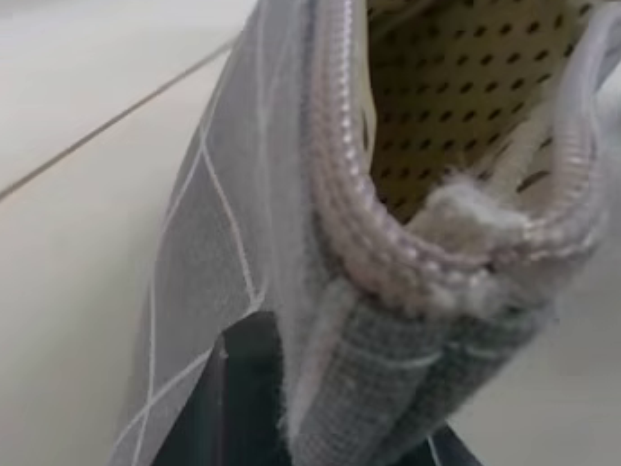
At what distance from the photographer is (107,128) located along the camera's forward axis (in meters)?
0.288

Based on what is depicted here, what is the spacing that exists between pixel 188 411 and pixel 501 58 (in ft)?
0.309

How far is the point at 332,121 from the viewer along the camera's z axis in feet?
0.206

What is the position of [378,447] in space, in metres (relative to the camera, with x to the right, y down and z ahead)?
(0.006, 0.018, 0.059)

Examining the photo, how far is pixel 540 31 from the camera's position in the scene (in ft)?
0.409

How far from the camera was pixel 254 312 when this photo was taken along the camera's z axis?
0.089 metres

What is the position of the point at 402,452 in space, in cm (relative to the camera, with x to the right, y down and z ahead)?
(0.8, 1.9, 6.1)

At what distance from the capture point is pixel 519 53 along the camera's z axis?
0.130 metres

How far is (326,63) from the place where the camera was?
0.067m

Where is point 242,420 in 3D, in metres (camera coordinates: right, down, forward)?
(-0.006, 0.017, 0.062)

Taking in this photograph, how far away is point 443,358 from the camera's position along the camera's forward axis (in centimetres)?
5.5

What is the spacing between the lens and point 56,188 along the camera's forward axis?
0.255m

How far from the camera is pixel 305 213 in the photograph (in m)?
0.060
